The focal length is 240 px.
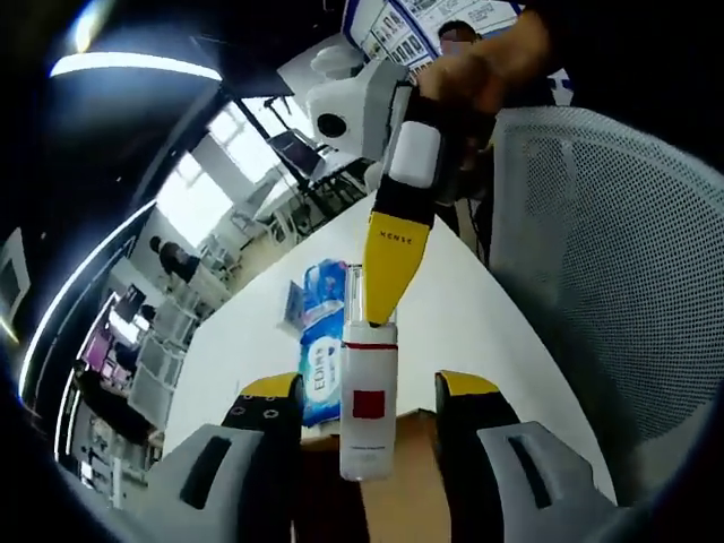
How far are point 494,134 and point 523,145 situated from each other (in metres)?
0.044

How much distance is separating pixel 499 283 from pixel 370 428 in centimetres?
28.8

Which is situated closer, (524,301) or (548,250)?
(548,250)

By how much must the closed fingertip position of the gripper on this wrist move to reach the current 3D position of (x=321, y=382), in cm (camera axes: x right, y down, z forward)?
(-6.6, 11.0, 18.0)

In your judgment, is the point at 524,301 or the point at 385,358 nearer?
the point at 385,358

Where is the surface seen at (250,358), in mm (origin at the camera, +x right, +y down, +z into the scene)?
(-294, 219, 504)

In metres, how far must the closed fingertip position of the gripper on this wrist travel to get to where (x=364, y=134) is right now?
0.148

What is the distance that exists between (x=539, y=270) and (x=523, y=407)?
156 millimetres

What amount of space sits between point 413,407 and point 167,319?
11.010ft

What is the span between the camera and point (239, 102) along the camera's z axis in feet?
2.259

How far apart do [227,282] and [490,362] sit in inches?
185.61

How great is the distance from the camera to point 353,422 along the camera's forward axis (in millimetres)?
98

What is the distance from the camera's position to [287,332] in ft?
1.418

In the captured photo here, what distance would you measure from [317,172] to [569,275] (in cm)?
88.7

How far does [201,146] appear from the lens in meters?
3.590

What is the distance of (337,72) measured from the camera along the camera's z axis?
12.7cm

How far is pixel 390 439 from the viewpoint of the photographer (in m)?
0.096

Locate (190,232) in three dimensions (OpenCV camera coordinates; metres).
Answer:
(-4.255, -0.857, 4.431)

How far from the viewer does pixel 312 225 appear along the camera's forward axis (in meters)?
2.529

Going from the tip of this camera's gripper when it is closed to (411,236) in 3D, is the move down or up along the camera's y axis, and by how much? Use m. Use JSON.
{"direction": "up", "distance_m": 0.064}

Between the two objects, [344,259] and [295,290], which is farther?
[344,259]

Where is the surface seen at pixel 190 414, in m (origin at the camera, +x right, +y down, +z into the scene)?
(-0.566, 0.458, 0.481)

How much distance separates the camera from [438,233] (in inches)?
17.07

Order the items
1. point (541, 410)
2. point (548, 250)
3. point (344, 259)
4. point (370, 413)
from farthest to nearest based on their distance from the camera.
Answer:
1. point (344, 259)
2. point (548, 250)
3. point (541, 410)
4. point (370, 413)

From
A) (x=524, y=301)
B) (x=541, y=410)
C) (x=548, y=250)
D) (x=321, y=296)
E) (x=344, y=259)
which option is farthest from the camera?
(x=344, y=259)

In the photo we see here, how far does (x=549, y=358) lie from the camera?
193 mm

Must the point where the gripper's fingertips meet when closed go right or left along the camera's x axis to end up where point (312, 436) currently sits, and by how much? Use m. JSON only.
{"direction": "left", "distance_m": 0.082}
